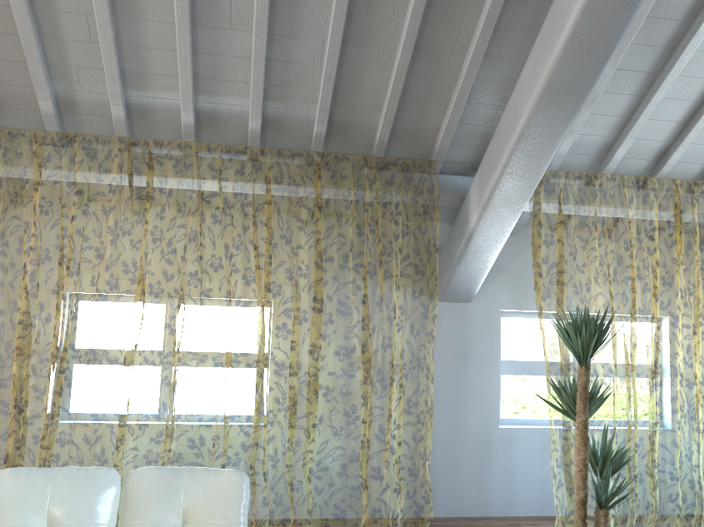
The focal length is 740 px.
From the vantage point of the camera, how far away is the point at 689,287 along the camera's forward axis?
11.1 m

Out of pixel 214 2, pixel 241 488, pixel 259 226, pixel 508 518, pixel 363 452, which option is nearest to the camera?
pixel 241 488

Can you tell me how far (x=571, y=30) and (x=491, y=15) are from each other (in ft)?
2.16

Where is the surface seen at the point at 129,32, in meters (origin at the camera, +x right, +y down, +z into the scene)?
(-1.27, -1.32, 4.24)

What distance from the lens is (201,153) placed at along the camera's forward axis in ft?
35.1

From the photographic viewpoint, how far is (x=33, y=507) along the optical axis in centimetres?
274

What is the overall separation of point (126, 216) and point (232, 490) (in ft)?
28.2

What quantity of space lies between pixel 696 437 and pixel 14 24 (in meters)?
9.34

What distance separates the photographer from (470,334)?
5871 millimetres

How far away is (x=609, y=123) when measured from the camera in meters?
5.00

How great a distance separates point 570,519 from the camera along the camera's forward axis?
1438cm

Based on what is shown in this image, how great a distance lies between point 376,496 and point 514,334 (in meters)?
4.49

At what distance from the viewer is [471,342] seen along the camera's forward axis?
231 inches

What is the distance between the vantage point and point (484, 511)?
18.9 feet

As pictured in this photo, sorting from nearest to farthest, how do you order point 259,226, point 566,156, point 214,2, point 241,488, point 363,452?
point 241,488, point 214,2, point 566,156, point 259,226, point 363,452

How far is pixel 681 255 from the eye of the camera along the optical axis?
1609cm

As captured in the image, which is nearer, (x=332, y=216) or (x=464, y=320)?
(x=464, y=320)

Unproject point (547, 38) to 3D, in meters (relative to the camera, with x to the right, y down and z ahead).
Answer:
(1.03, -1.18, 3.81)

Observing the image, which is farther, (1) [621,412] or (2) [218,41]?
(1) [621,412]

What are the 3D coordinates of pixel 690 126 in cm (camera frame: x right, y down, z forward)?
(234, -95, 499)

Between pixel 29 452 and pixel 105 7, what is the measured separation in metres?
7.70

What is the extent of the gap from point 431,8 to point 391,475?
713 cm
